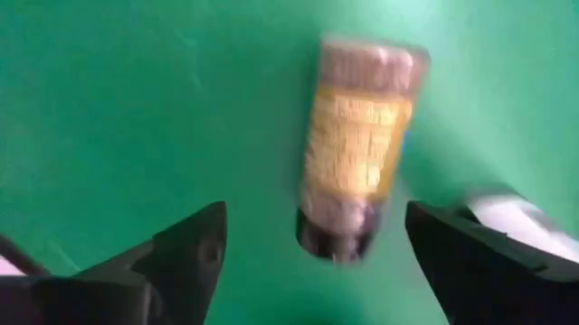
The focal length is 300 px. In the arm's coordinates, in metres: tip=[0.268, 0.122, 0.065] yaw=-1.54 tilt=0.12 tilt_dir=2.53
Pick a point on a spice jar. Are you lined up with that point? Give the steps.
Spice jar: pixel (356, 148)
Spot straight below the gripper: (321, 178)
Error right in the image ≈ 0.014 m
Error up in the image ≈ 0.016 m
Image right, in the arm's axes = (cos(yaw), sin(yaw)) = (cos(-1.54), sin(-1.54)) = (0.031, -1.000)
Image up, in the arm's axes = (-sin(yaw), cos(yaw)) = (1.000, 0.031)
Move = error right × image right + error up × image up = 0.014 × (0.031, -1.000) + 0.016 × (1.000, 0.031) = (0.016, -0.014) m
Target = tip + move = (0.268, 0.122) + (0.016, -0.014) = (0.284, 0.108) m
Distance to move = √(0.016² + (-0.014)²) = 0.021 m
Lined up (within 0.02 m)? 0.021 ≥ 0.02, so no
